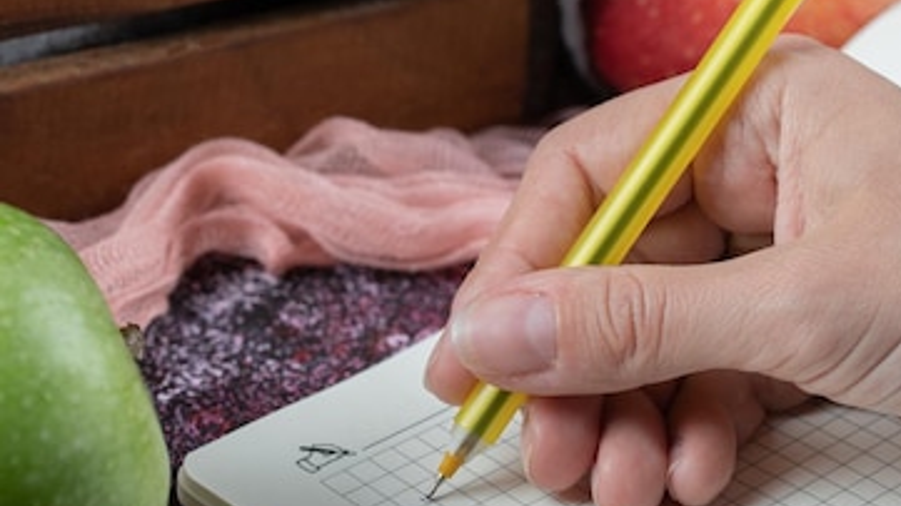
**Who's closer to the camera, the pink cloth at (303, 208) or the yellow pencil at (720, 76)?**
yellow pencil

**Who's closer to the camera, point (600, 352) or point (223, 198)?**
point (600, 352)

**Who's closer to the camera, point (358, 300) or point (363, 489)?**
point (363, 489)

**Distance from the yellow pencil at (720, 76) to the pink cloth at (303, 208)? [centimeters] Digits only.**
13.2

**Please determine how far apart point (600, 352) and point (223, 198) are. [centimeters] Digits only.**
16.1

